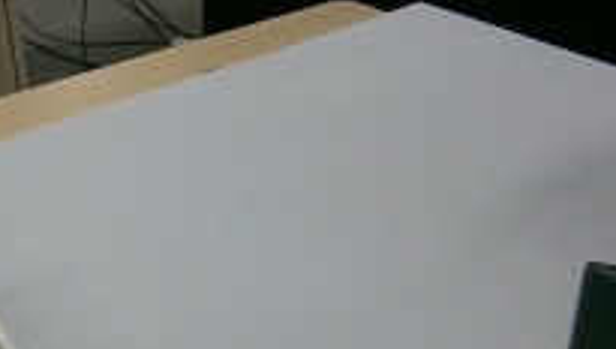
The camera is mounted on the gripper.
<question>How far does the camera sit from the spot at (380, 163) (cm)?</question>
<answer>43.7cm</answer>
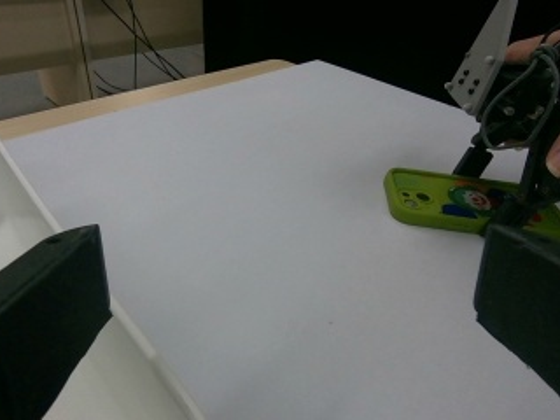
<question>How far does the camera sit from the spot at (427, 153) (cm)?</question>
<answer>45.4cm</answer>
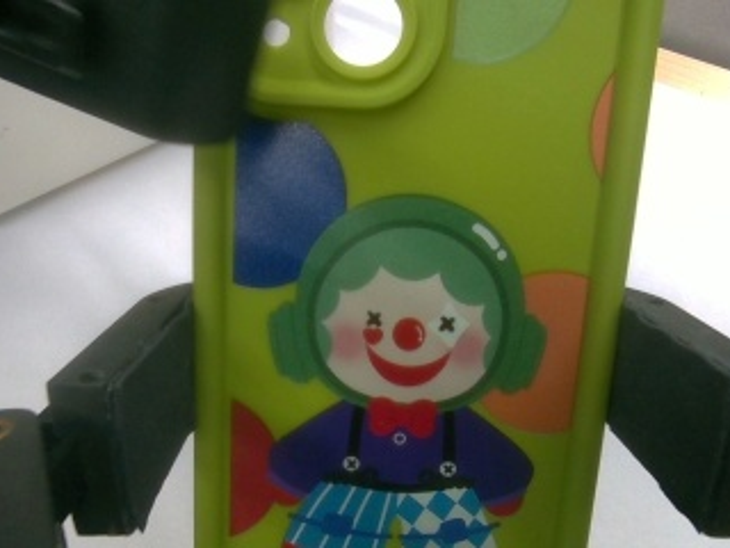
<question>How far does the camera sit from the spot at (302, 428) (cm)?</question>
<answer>8.2cm</answer>
